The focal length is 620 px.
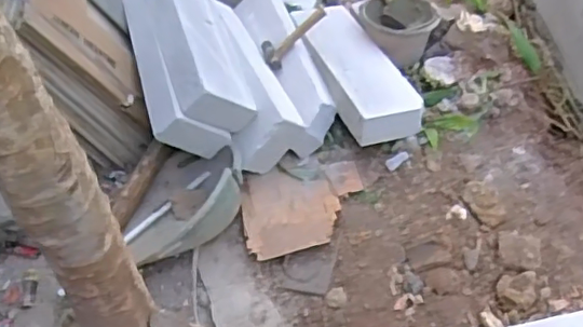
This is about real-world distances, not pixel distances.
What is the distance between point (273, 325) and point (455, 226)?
518 millimetres

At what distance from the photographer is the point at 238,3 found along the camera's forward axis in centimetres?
197.9

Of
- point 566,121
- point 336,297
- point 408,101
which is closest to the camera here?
point 336,297

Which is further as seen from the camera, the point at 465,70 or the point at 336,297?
the point at 465,70

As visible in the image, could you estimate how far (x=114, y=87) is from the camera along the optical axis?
169.7cm

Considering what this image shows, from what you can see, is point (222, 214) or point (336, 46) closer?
point (222, 214)

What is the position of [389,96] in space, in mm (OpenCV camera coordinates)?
(264, -180, 1692)

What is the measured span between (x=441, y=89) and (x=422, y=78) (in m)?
0.062

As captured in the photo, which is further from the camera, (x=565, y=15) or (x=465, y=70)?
(x=565, y=15)

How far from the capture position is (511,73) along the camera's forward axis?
176.1cm

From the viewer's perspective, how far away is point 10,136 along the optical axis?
791 millimetres

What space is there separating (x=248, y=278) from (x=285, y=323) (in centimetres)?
15.6

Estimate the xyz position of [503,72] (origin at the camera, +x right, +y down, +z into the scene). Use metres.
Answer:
(0.595, -0.254, 1.757)

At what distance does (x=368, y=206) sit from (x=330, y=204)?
104 mm

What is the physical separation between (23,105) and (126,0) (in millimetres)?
1121

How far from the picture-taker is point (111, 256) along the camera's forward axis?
1.119 metres

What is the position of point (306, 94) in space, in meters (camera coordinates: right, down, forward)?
(0.040, -0.190, 1.722)

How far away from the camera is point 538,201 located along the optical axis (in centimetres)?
159.3

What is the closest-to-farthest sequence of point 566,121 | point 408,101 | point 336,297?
point 336,297
point 408,101
point 566,121

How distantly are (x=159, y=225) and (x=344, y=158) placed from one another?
0.546 metres

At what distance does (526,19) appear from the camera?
7.034ft

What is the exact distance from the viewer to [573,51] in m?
1.937

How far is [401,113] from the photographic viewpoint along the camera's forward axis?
1.659 meters
